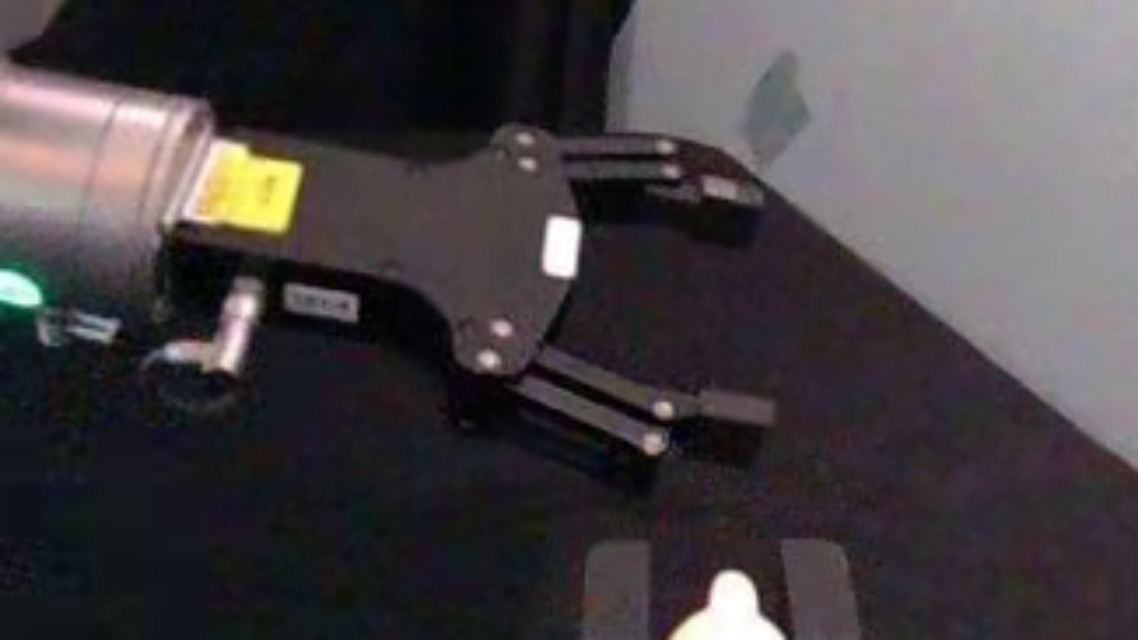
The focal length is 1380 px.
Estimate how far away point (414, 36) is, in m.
1.019
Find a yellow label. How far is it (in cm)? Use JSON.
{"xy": [250, 190], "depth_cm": 33.8}
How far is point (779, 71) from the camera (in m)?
0.818
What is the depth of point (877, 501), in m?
0.502
